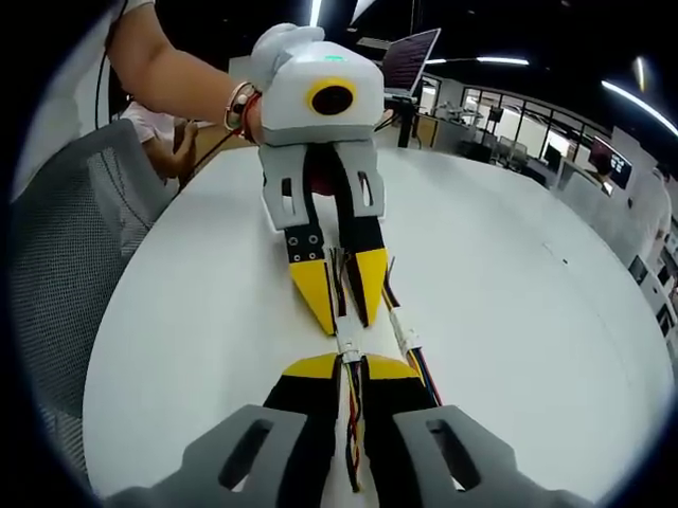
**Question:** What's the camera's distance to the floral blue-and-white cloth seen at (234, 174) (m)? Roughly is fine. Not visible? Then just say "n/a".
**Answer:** n/a

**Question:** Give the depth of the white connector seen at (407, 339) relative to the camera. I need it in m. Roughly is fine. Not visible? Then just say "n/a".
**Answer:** About 0.13 metres.

